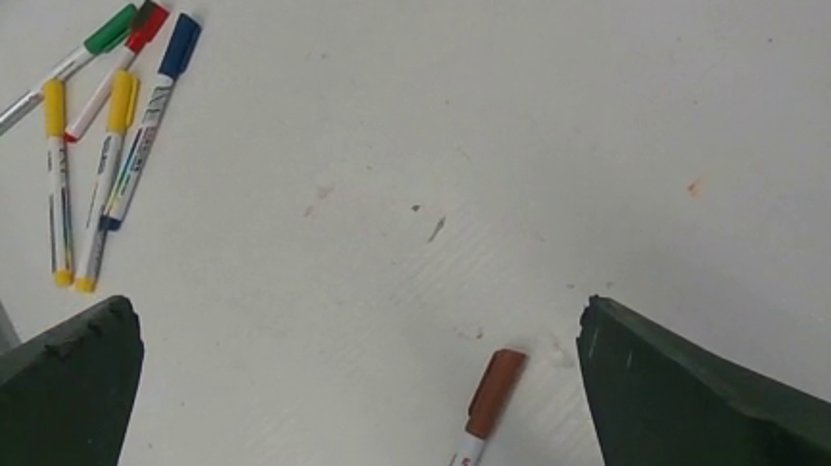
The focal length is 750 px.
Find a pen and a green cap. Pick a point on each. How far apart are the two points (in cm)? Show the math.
Pen: pixel (503, 372), depth: about 32.9 cm
Green cap: pixel (116, 29), depth: about 48.0 cm
Offset across the image: about 29.3 cm
Depth offset = 48.0 - 32.9 = 15.1 cm
Straight-line distance = sqrt(offset across the image^2 + depth offset^2) = sqrt(29.3^2 + 15.1^2) = 33.0 cm
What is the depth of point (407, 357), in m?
0.358
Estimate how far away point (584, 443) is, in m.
0.318
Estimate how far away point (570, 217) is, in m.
0.346
